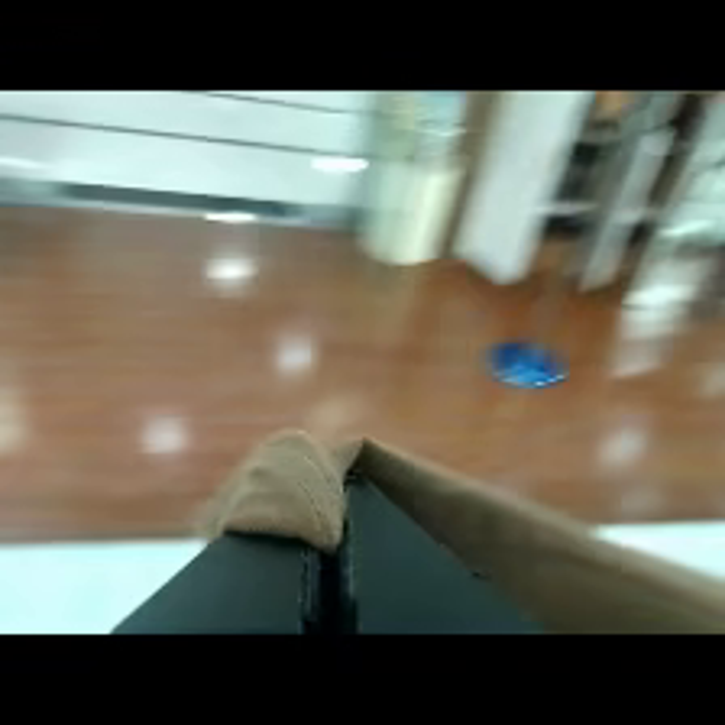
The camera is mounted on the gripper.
Question: Camera-wise, the surface at column 101, row 587 or the surface at column 652, row 535, which is closer?
Answer: surface at column 101, row 587

Question: Camera-wise, the surface at column 432, row 438 or the surface at column 63, row 606, which is closer?
Answer: surface at column 63, row 606

Question: Camera-wise, the surface at column 432, row 435 or the surface at column 101, row 571, which is closer?
Answer: surface at column 101, row 571

Question: Find the depth of the surface at column 82, row 580. [metres] A rough figure will do.
Answer: 0.78

